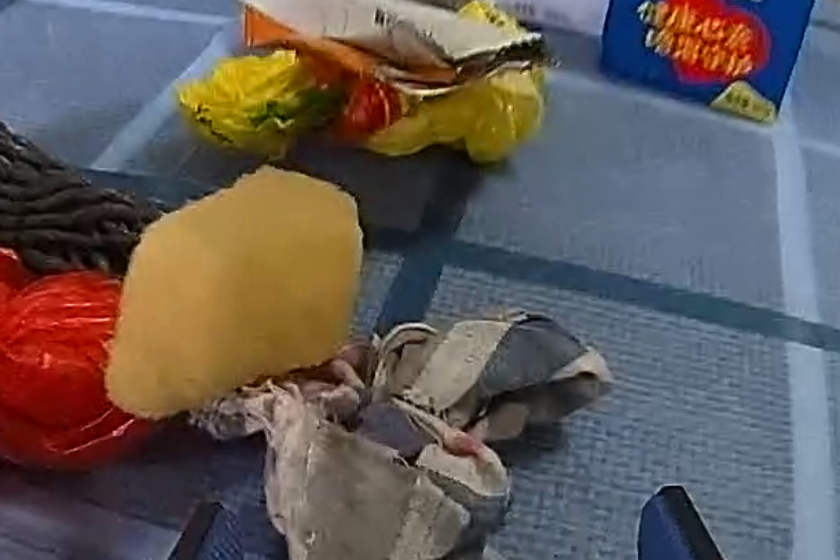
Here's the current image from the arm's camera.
### Would cropping away the left half of this picture keep the yellow sponge in view?
No.

### If the camera pans steadily, which direction, right or left, makes the yellow sponge drop out of view soonest?
Right.

